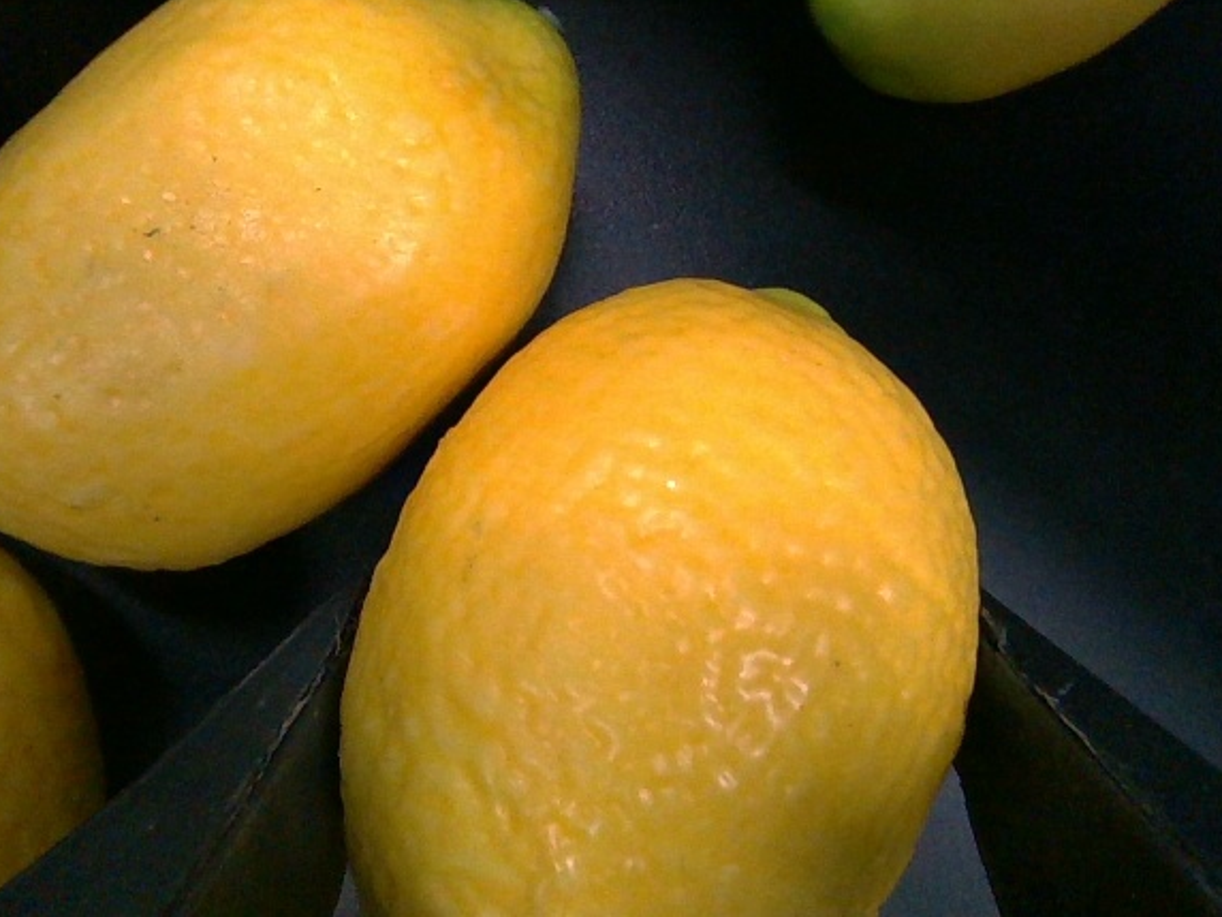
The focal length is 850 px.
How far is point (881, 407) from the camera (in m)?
0.07
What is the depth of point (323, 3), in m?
0.08
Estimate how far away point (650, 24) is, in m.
0.13
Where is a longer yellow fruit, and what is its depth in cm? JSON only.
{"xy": [208, 291], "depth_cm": 7.6}
